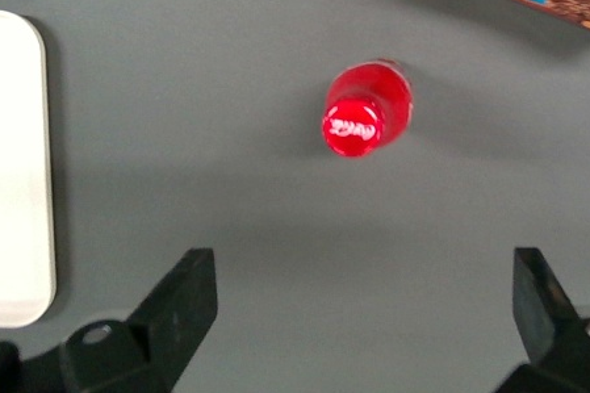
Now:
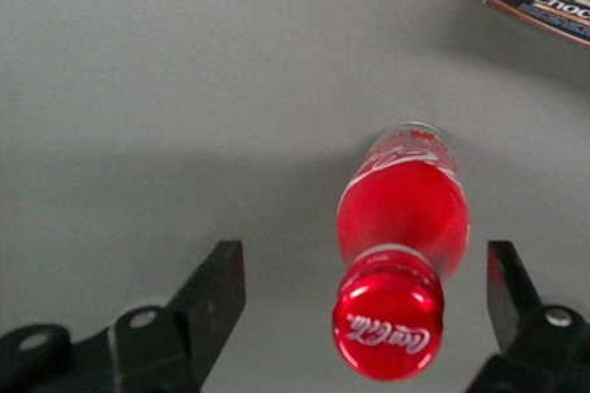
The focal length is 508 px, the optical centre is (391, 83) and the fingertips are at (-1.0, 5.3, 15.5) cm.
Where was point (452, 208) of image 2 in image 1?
[403, 99]
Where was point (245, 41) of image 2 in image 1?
[255, 0]
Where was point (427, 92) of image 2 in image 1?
[393, 35]
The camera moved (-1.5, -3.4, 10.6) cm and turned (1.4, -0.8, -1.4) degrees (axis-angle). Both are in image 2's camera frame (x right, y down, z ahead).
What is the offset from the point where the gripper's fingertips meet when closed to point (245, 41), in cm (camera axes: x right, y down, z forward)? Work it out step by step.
Match in image 1: (255, 0)
Lens distortion: small
Without the rotation = (255, 0) rotated by (-1.4, 0.8, 1.4) degrees = (265, 10)
Parallax in y = 10 - 41 = -31 px
Pixels from centre = 10 - 83 = -73 px
Depth = (focal length × move down - pixels from centre × move ahead) / parallax = (508 × (-3.4) - (-73) × 10.6) / (-31) = (-1727.2 - (-773.8)) / (-31) = -953.4 / (-31) = 30.8 cm
Right of the camera = (x - centre x) × depth / focal length = (245 - 391) × 30.8 / 508 = -8.9 cm
Down from the camera = (y - centre y) × depth / focal length = (41 - 83) × 30.8 / 508 = -2.5 cm
Offset = (right, down, depth) - fingertips = (-8.9, -2.5, 30.8) - (-1.0, 5.3, 15.5) = (-7.9, -7.8, 15.3) cm
Would the fingertips close on that exact spot? no
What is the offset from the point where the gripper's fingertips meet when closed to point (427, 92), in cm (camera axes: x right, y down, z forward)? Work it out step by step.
Match in image 1: (393, 35)
Lens distortion: small
Without the rotation = (393, 35) rotated by (-1.4, 0.8, 1.4) degrees = (401, 48)
Parallax in y = 48 - 92 = -44 px
Pixels from centre = 48 - 83 = -35 px
Depth = (focal length × move down - pixels from centre × move ahead) / parallax = (508 × (-3.4) - (-35) × 10.6) / (-44) = (-1727.2 - (-371)) / (-44) = -1356.2 / (-44) = 30.8 cm
Right of the camera = (x - centre x) × depth / focal length = (427 - 391) × 30.8 / 508 = 2.2 cm
Down from the camera = (y - centre y) × depth / focal length = (92 - 83) × 30.8 / 508 = 0.5 cm
Offset = (right, down, depth) - fingertips = (2.2, 0.5, 30.8) - (-1.0, 5.3, 15.5) = (3.2, -4.8, 15.3) cm
Would the fingertips close on that exact spot? no
